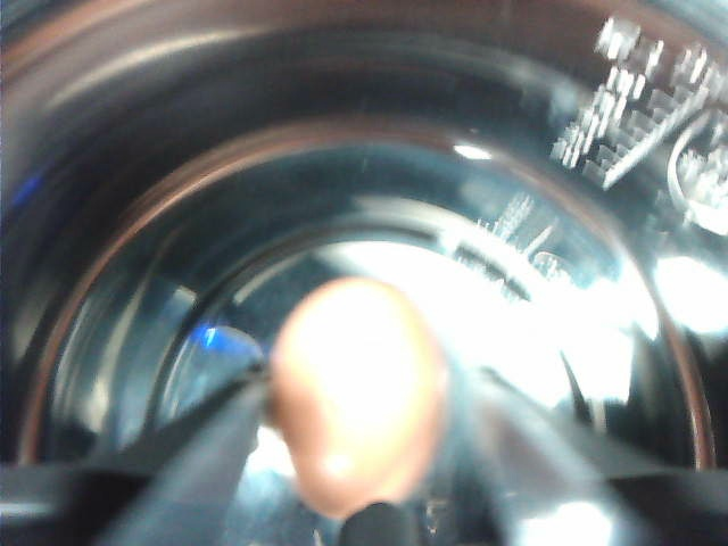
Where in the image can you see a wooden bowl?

no wooden bowl in this image

Can the camera see the reddish-brown egg right now?

yes

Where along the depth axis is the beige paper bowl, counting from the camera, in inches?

beige paper bowl not found

